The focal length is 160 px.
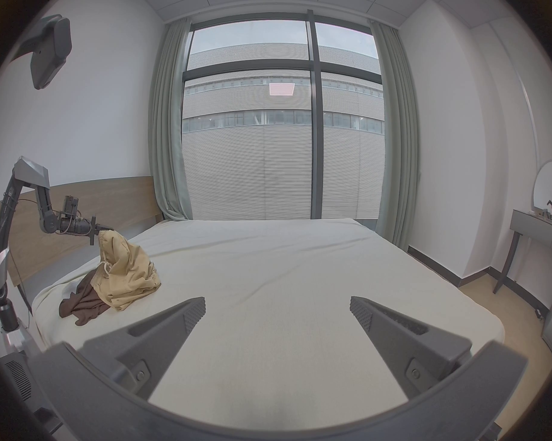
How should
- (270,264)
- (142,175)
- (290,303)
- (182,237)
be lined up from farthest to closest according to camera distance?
(142,175) → (182,237) → (270,264) → (290,303)

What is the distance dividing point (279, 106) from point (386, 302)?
1.687 metres

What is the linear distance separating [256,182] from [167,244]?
3.156 ft

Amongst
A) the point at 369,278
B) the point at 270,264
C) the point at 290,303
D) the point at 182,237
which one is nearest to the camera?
the point at 290,303

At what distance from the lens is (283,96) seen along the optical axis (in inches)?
50.86

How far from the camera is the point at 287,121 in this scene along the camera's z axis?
1.365 m

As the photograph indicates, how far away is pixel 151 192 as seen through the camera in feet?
4.091

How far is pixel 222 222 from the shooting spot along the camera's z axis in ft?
4.589

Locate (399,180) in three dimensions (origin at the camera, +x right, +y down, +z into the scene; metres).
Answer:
(1.201, -0.390, 1.253)

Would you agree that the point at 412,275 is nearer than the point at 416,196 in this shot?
Yes

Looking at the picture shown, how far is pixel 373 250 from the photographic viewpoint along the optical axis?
0.791 metres

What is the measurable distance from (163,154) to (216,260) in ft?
4.017

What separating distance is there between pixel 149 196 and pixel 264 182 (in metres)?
1.137

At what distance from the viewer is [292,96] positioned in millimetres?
1297

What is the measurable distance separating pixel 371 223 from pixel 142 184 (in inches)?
90.78

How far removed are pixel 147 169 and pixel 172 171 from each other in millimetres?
292

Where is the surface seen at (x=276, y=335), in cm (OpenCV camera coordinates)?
(0.0, 30.5, 35.7)

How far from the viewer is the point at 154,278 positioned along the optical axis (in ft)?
1.686

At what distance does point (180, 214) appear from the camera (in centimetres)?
143.5

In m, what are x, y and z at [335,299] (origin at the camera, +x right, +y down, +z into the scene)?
(0.200, 0.266, 0.475)

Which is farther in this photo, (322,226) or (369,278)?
(322,226)

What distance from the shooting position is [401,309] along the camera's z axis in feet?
1.239
